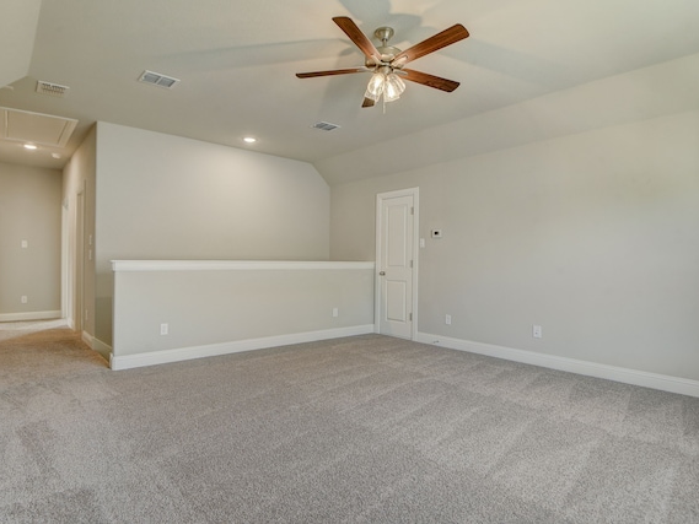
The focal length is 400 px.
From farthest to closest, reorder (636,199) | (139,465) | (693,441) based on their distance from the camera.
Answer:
(636,199) → (693,441) → (139,465)

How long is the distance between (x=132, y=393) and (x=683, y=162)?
498 cm

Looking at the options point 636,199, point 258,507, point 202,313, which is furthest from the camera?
point 202,313

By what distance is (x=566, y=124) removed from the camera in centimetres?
400

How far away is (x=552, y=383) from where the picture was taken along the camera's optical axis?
374 centimetres

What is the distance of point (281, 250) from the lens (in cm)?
624

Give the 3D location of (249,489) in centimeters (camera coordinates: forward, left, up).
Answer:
(192, 48, -109)

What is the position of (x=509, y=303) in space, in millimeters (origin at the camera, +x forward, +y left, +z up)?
(4609, -1798, -472)

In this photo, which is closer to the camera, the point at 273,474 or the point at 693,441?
the point at 273,474

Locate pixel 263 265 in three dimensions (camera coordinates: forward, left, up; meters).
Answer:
(4.98, 1.07, -0.05)

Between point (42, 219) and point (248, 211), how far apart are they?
4.26 metres

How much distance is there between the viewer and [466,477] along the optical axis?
208 cm

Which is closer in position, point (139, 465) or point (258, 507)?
point (258, 507)

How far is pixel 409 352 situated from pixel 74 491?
360cm

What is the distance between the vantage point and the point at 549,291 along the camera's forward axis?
4.29 meters

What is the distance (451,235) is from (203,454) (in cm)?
387

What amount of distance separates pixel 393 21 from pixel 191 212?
11.9 feet

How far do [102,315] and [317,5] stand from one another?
160 inches

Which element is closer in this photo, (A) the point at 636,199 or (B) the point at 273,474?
(B) the point at 273,474

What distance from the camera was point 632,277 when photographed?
375 centimetres

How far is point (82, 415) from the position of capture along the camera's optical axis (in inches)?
110

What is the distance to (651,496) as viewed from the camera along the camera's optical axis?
1975 millimetres

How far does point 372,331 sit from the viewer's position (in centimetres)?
616
